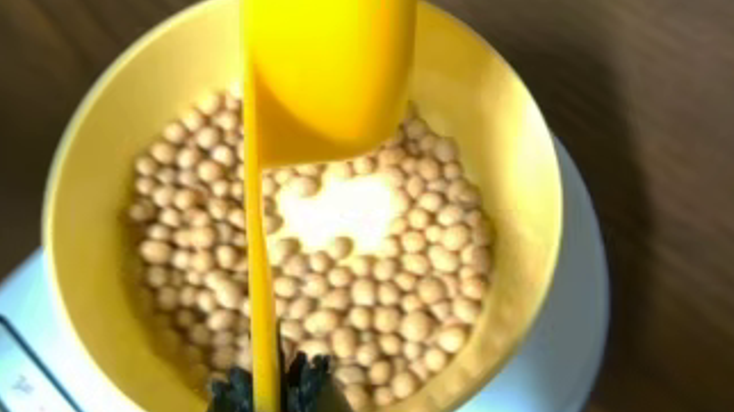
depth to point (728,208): 10 inches.
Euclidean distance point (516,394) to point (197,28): 5 inches.
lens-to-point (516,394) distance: 8 inches.
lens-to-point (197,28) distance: 8 inches.
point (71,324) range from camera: 6 inches.
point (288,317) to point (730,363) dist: 5 inches.
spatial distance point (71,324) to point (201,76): 3 inches.
